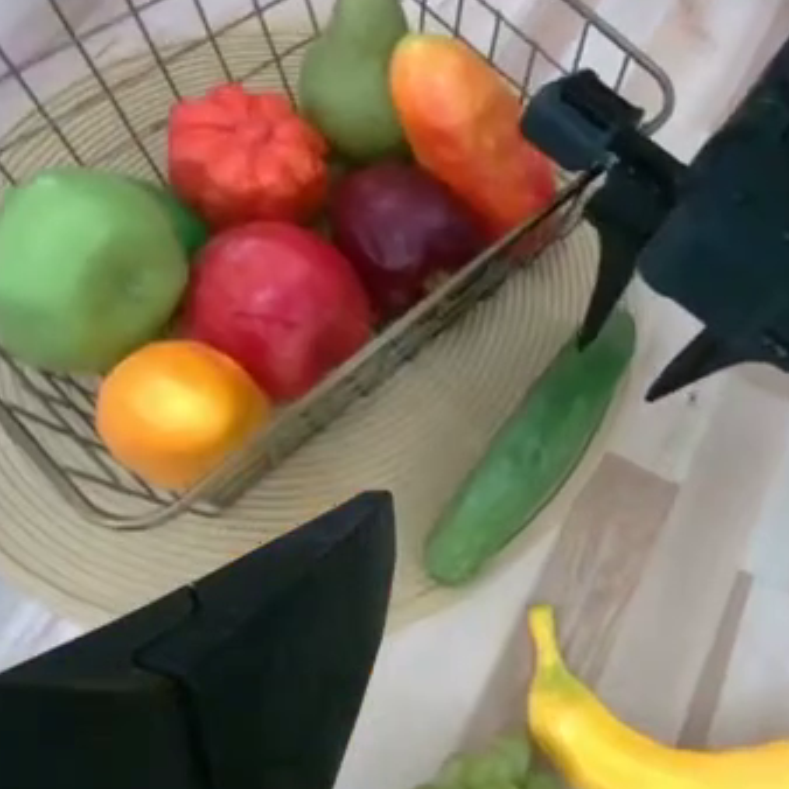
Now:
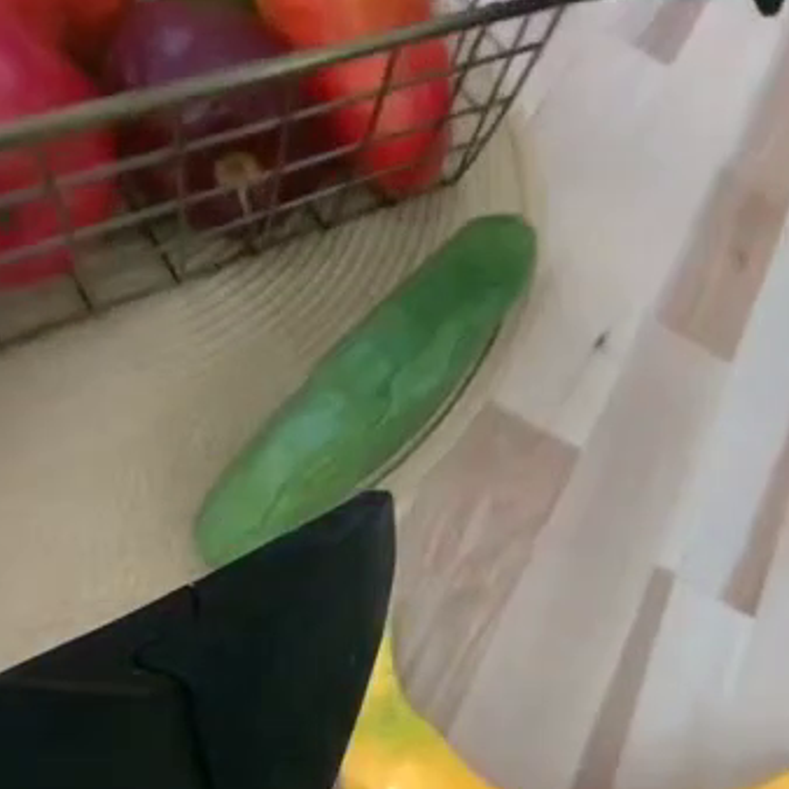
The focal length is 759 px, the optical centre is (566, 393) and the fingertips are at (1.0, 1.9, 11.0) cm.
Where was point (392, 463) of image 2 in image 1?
[544, 502]
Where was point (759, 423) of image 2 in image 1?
out of view
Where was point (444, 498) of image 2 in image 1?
[582, 525]
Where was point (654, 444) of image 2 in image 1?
[736, 477]
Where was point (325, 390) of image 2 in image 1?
[499, 457]
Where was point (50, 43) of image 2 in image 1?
[303, 228]
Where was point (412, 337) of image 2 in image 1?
[552, 415]
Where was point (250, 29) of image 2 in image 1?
[423, 180]
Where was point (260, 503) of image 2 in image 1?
[464, 537]
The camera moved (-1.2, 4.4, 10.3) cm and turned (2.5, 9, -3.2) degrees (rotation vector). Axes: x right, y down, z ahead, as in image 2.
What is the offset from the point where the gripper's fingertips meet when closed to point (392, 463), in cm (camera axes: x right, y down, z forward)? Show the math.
Same point in image 1: (544, 502)
Lens distortion: small
Corrected for the turn = (544, 502) rotated by (-2.5, -9, 3.2) degrees = (415, 534)
Parallax in y = 534 - 463 = 71 px
Pixels from centre = 534 - 393 = 141 px
Depth = (focal length · move down - pixels from centre · move ahead) / parallax = (759 · 4.4 - 141 · 10.3) / 71 = (3339.6 - 1452.3) / 71 = 1887.3 / 71 = 26.6 cm
Right of the camera = (x - centre x) · depth / focal length = (392 - 566) · 26.6 / 759 = -6.1 cm
Down from the camera = (y - centre y) · depth / focal length = (463 - 393) · 26.6 / 759 = 2.5 cm
Offset = (right, down, depth) - fingertips = (-6.1, 2.5, 26.6) - (1.0, 1.9, 11.0) = (-7.1, 0.6, 15.6) cm
Would the fingertips close on that exact spot? no
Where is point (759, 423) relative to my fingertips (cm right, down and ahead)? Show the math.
Same point in image 1: out of view, so can't triangulate
Depth by eye ≈ 32.5 cm
Right of the camera = (x - centre x) · depth / focal length = (759 - 566) · 32.5 / 759 = 8.3 cm
Down from the camera = (y - centre y) · depth / focal length = (423 - 393) · 32.5 / 759 = 1.3 cm
Offset = (right, down, depth) - fingertips = (8.3, 1.3, 32.5) - (1.0, 1.9, 11.0) = (7.3, -0.6, 21.5) cm
Would the fingertips close on that exact spot? no
